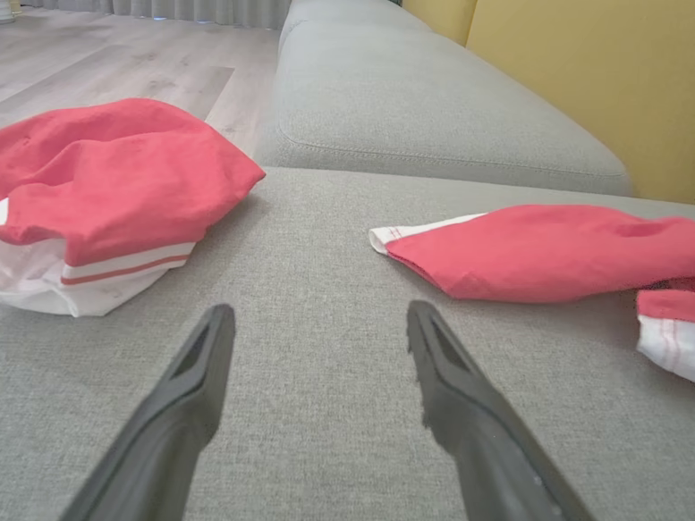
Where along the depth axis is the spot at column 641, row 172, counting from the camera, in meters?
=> 0.706
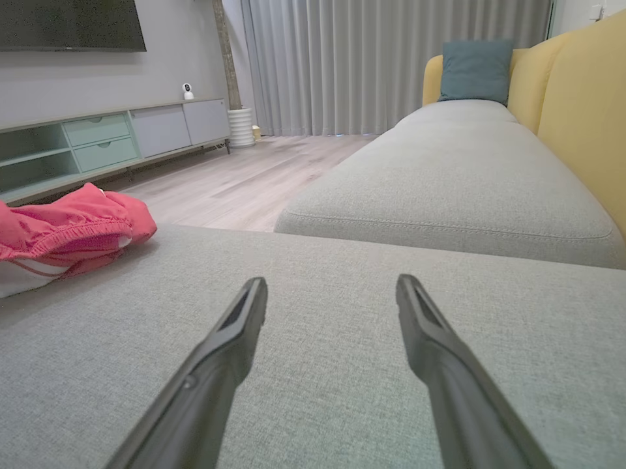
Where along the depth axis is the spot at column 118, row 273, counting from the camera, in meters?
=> 0.328
